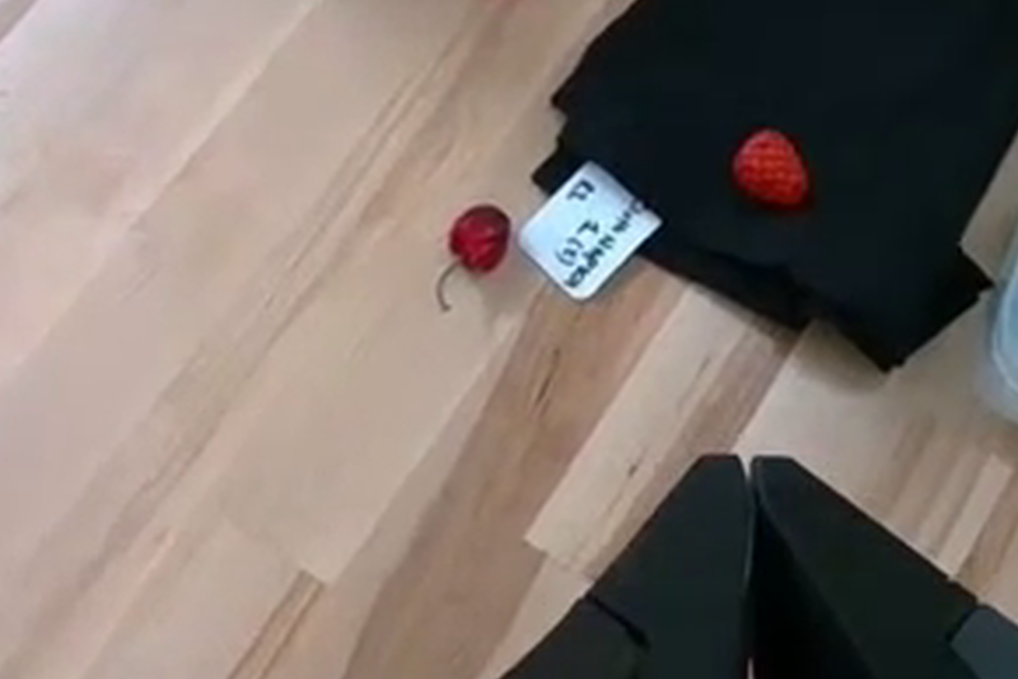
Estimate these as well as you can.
Q: How wide does the hand have to open to take the small white tag located at (582, 236)? Give it in centimetres. A rough figure will do.
A: 4 cm
Q: Give the depth of the small white tag located at (582, 236) relative to the camera. Give it in centimetres. A rough figure will do.
A: 41 cm
